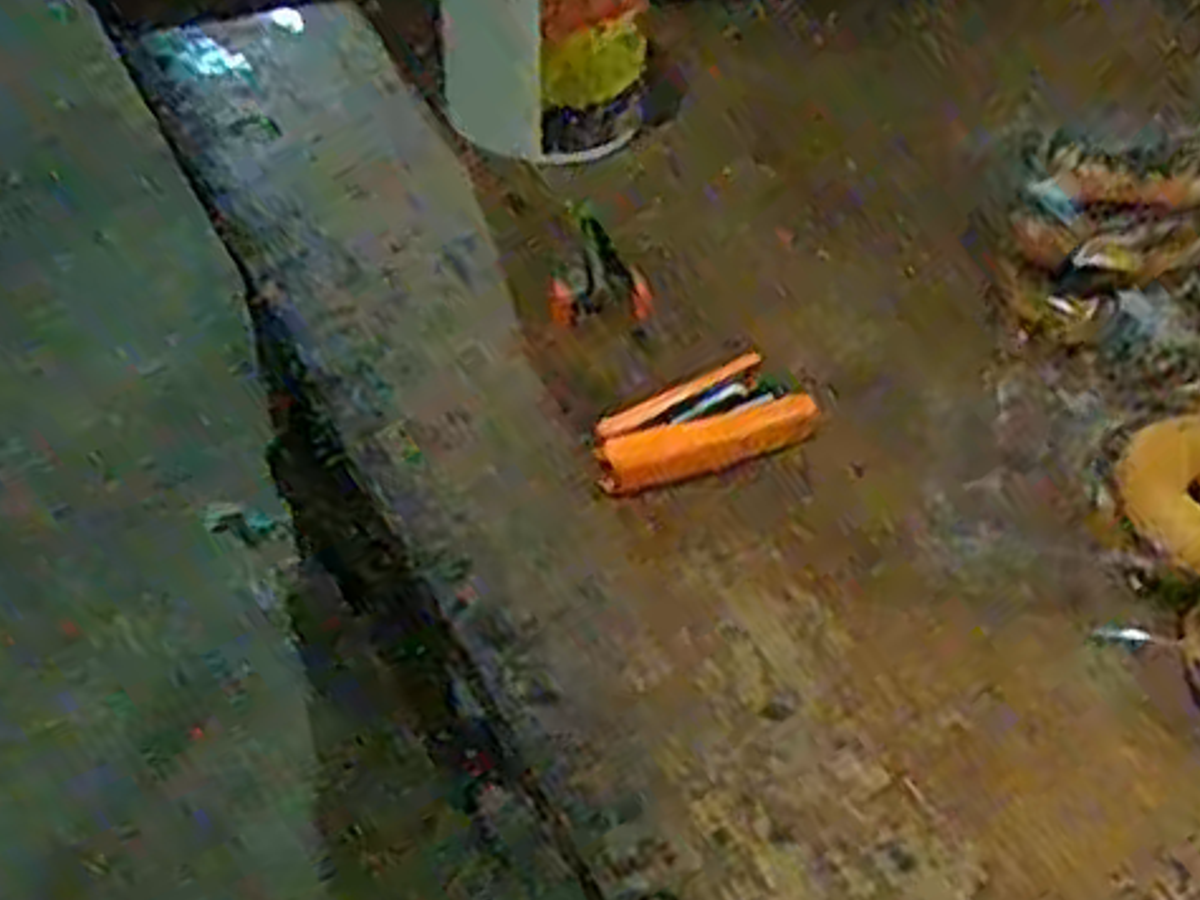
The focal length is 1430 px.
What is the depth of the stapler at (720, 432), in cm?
62.8
